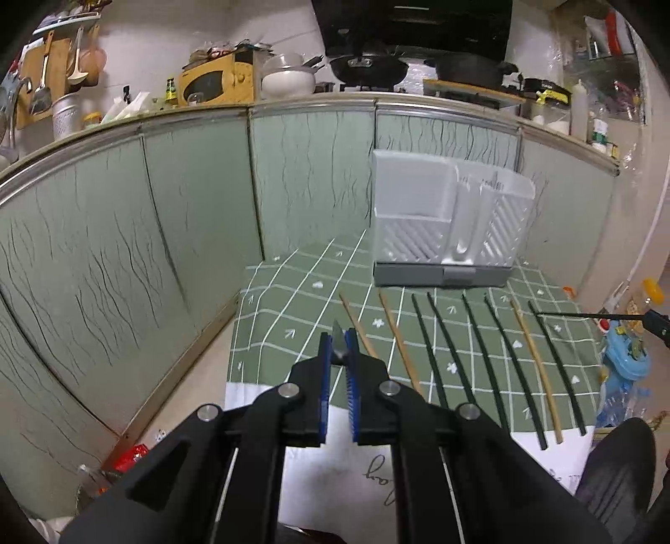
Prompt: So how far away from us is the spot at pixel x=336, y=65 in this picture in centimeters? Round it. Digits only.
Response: 75

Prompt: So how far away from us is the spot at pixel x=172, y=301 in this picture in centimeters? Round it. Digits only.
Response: 63

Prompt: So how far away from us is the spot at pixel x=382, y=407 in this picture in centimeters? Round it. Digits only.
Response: 7

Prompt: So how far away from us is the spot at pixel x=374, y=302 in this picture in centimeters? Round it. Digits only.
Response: 35

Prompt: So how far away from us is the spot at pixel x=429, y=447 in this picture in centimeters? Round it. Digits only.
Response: 5

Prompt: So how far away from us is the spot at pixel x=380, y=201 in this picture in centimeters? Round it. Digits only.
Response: 33

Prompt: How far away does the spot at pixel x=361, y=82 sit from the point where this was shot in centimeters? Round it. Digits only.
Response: 80

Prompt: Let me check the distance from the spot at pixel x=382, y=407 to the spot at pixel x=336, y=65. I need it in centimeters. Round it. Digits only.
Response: 111

